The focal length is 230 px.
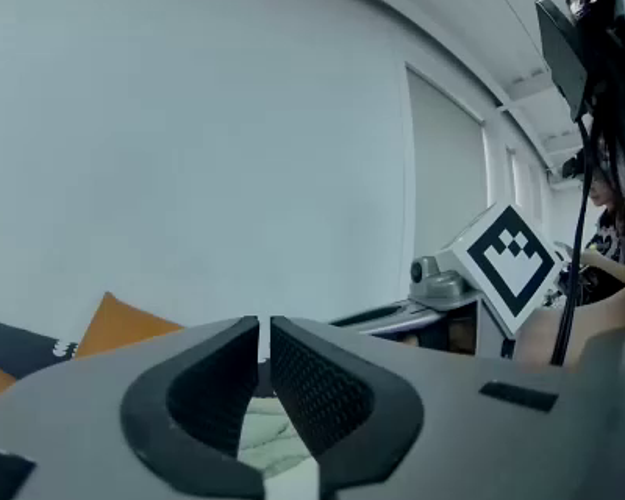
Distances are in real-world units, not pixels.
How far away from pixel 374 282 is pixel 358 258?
150mm

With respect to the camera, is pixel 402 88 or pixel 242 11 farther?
pixel 402 88

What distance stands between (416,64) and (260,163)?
59.90 inches

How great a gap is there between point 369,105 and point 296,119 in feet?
1.528

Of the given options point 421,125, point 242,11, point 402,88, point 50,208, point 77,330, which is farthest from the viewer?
point 421,125

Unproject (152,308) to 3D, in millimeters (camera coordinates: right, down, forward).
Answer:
(-504, 213, 665)

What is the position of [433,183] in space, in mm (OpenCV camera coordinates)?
(877, -439, 1600)

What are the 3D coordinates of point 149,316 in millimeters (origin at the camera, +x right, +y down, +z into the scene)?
(-477, 223, 614)

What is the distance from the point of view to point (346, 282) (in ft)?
3.418

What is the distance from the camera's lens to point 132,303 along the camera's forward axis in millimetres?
630

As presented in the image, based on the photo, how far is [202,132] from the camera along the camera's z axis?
69.5cm

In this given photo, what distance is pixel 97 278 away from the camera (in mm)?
569

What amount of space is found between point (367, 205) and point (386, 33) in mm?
1228

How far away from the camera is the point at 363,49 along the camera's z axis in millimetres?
1054

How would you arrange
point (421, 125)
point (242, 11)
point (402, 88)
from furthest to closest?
point (421, 125) → point (402, 88) → point (242, 11)

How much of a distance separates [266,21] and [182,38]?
424 mm

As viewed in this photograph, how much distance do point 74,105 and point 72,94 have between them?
0.048m

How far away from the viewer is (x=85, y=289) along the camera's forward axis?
54.9 centimetres

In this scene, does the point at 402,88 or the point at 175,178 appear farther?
the point at 402,88

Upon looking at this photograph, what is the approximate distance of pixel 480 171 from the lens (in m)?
2.051

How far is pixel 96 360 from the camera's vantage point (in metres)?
0.059

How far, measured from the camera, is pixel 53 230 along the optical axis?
0.478 meters
